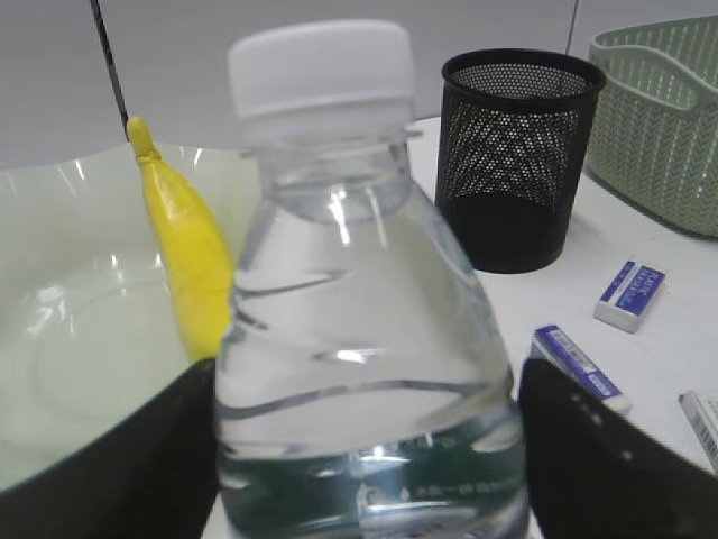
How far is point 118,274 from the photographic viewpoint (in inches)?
12.13

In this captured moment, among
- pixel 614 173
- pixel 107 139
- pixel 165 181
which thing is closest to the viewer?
pixel 165 181

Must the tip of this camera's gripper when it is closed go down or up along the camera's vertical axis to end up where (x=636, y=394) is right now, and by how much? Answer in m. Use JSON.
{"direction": "down", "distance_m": 0.027}

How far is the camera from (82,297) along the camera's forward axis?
0.969ft

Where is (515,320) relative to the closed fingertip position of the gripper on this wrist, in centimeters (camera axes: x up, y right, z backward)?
(-0.1, 7.6, -15.8)

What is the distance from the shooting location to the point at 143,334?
27.3cm

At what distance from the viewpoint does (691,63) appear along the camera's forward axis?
419 millimetres

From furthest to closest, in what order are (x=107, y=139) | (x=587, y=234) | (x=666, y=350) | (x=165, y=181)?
(x=107, y=139) → (x=587, y=234) → (x=165, y=181) → (x=666, y=350)

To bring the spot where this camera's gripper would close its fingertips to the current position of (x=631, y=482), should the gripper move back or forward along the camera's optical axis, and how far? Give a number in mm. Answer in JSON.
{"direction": "back", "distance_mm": 46}

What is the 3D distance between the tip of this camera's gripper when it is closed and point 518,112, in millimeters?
184

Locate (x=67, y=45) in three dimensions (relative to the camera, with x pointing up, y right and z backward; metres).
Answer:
(0.132, -0.190, -0.363)

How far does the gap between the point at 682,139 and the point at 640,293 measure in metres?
0.10

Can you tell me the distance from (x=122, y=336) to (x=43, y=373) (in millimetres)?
36

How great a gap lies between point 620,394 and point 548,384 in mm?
132

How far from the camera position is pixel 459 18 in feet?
1.48

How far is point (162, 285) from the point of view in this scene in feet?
0.99

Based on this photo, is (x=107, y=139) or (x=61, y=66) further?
(x=107, y=139)

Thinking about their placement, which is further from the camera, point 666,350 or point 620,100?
point 620,100

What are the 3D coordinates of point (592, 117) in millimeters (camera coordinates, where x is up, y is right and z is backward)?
(65, 116, -276)

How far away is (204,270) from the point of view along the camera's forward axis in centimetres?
24.7

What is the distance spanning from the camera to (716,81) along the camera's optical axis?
0.43 meters

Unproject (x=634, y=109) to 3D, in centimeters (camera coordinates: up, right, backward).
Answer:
(8.3, 16.5, -33.4)

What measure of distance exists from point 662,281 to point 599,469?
0.775 feet

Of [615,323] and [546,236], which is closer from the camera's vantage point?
[615,323]

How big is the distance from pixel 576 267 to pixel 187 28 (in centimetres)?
29.9

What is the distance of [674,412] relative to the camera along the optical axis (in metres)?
0.23

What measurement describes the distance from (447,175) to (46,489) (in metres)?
0.26
